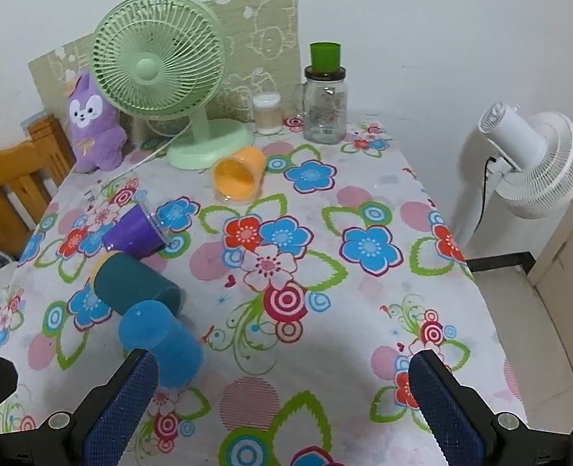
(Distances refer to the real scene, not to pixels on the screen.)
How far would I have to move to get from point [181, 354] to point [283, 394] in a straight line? Looks like 10.3 centimetres.
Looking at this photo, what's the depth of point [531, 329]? Looks like 100.9 centimetres.
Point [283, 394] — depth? Somewhere near 27.7 centimetres.
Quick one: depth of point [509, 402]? It's about 24.0 centimetres away.
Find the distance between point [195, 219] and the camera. 46.0 centimetres or so.
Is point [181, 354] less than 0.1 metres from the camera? No.
